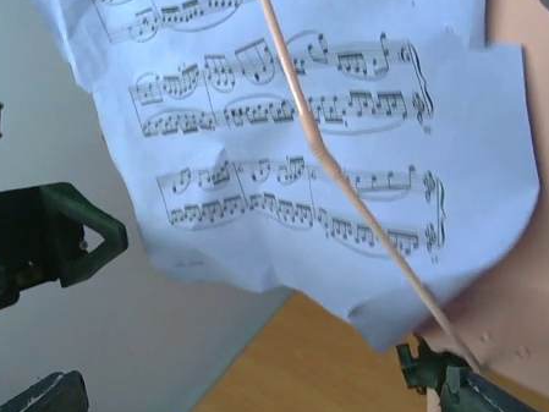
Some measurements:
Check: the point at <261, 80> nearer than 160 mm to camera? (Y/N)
N

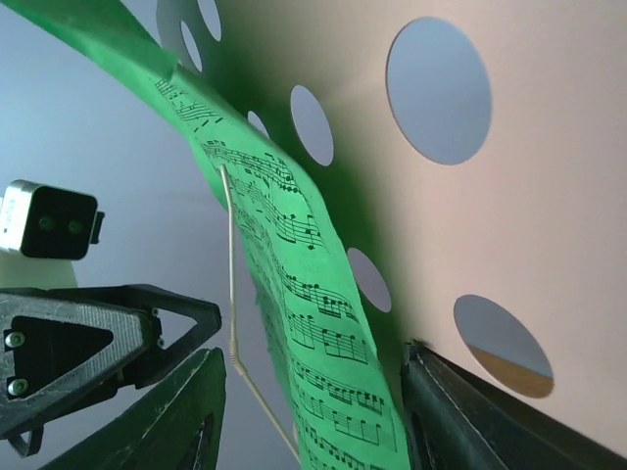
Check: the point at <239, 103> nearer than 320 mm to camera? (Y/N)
Y

